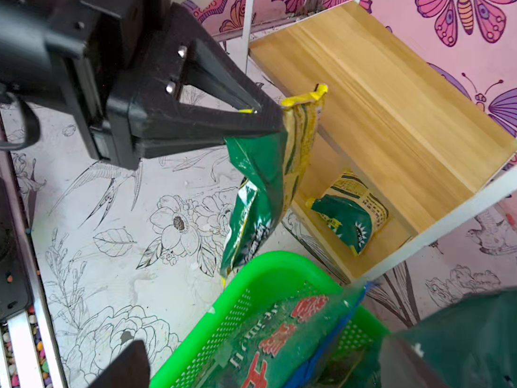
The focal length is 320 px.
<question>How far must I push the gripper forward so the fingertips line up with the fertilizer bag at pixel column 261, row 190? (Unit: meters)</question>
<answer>0.098</answer>
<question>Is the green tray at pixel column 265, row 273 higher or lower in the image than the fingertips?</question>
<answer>higher</answer>
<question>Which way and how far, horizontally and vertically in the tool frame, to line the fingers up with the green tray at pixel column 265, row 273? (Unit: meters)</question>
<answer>0.006 left / 0.175 down</answer>
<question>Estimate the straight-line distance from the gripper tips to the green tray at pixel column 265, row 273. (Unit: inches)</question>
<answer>11.3</answer>
